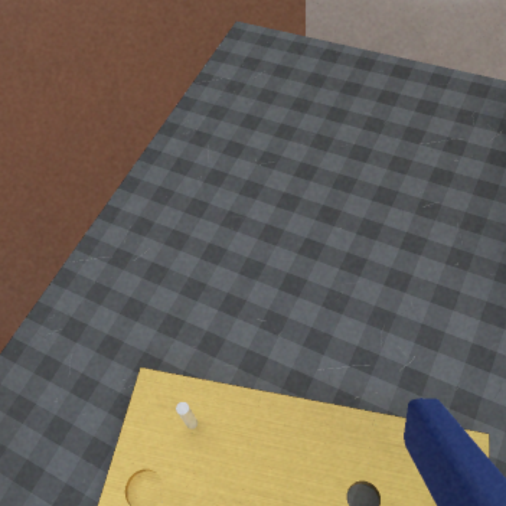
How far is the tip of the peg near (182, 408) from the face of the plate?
3 cm.
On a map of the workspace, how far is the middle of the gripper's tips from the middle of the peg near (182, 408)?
6 cm.
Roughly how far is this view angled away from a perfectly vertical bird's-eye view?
31 degrees.
